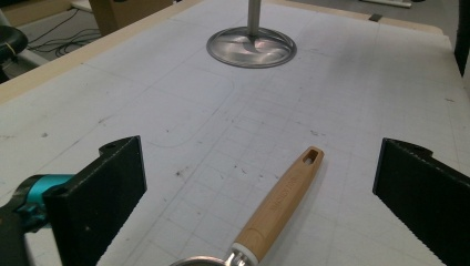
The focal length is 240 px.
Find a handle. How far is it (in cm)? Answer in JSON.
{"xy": [259, 232], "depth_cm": 16.2}
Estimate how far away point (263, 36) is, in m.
0.411
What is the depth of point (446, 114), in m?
0.287
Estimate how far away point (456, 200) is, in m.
0.061
